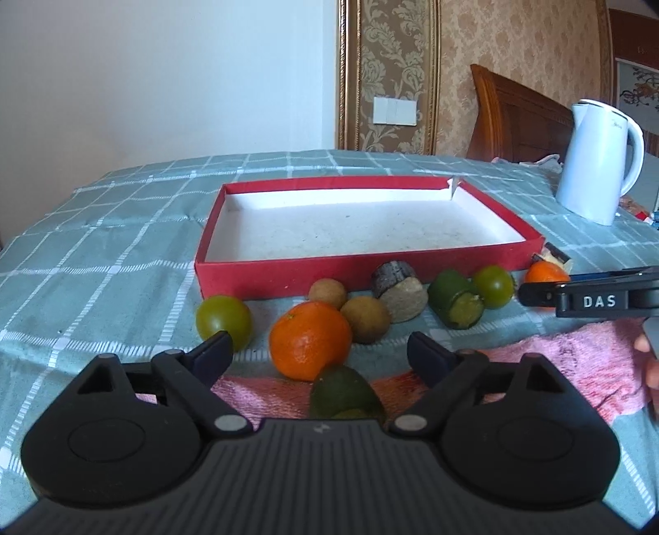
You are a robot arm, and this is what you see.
Q1. Given pixel (434, 336) and pixel (501, 39), return the one closer to the camera.
A1. Pixel (434, 336).

Q2. Is pixel (365, 408) nearer to the camera than pixel (118, 121), or the other way round?
A2. Going with pixel (365, 408).

Q3. Which has the lower depth value, pixel (227, 401) or pixel (490, 276)?
A3. Going with pixel (227, 401).

Q4. How far is pixel (71, 285) from where the picture was taken? Round it.
A4. 22 centimeters from the camera.

Q5. Straight-line distance, pixel (118, 121) to pixel (227, 401)? Round it.
A5. It comes to 91 centimeters.

Q6. What's the length of the vector from pixel (501, 39) to pixel (434, 336)? Round it.
A6. Somewhere around 153 centimeters.

